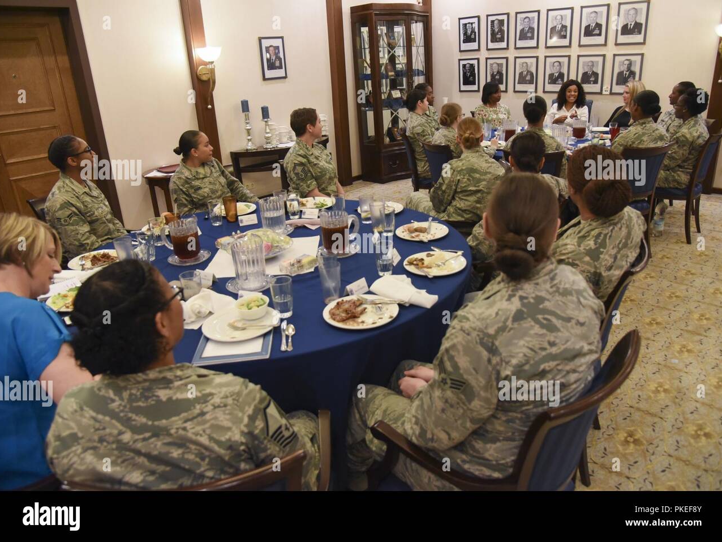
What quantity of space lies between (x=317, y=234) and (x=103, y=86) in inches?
130

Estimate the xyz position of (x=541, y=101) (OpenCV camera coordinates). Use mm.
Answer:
(1635, -1536, 4504)

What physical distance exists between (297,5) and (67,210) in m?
4.24

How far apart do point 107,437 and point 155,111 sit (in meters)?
4.71

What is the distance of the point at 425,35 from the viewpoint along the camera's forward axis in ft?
23.8

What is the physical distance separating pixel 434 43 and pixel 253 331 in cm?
699

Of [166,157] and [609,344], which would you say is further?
[166,157]

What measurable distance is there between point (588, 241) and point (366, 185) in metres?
5.15

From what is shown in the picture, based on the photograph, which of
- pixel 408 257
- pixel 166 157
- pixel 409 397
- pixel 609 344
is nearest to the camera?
pixel 409 397

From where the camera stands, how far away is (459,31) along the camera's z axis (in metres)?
7.16

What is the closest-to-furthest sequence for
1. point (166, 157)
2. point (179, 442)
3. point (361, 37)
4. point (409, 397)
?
point (179, 442)
point (409, 397)
point (166, 157)
point (361, 37)

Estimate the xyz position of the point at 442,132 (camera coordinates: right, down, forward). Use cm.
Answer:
(74, -127, 455)

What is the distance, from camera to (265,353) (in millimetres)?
1578

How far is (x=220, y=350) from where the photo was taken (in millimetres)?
1612

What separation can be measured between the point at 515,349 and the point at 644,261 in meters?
1.02

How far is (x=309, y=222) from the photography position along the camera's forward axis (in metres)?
2.79

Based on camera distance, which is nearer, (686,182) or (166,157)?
(686,182)

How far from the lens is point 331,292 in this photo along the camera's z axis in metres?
1.90

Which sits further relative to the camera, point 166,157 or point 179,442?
point 166,157

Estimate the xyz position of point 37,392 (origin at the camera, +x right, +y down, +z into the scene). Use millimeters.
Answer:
(-920, 346, 1420)

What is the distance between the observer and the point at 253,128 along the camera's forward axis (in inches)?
230

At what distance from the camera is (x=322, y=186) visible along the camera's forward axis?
392 cm

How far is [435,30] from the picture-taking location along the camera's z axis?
292 inches
